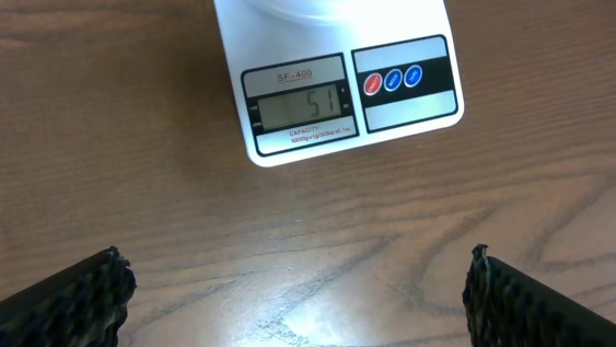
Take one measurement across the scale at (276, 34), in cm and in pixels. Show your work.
Real size ≈ 15.0 cm
Edges: (227, 62), (446, 14)
Size in the image = sqrt((446 - 227)^2 + (62 - 14)^2) = 224 px
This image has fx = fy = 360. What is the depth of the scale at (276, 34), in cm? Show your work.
Depth = focal length * real size / size in the image = 360 * 15.0 / 224 = 24.1 cm
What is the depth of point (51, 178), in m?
0.22
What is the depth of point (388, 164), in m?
0.25
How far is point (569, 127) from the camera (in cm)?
26.8
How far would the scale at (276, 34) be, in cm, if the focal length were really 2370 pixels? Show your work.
Depth = focal length * real size / size in the image = 2370 * 15.0 / 224 = 158.7 cm
